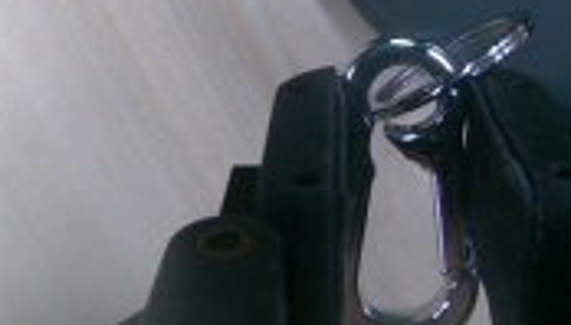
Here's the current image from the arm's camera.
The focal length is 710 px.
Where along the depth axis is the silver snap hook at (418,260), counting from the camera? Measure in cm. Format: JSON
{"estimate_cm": 19.1}
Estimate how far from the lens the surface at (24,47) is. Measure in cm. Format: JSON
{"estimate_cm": 18.6}
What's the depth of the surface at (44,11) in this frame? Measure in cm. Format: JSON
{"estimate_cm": 18.3}
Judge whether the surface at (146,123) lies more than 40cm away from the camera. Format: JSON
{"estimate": false}
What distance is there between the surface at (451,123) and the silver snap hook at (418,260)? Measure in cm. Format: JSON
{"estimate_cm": 8.8}
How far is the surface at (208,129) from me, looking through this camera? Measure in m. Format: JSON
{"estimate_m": 0.187}
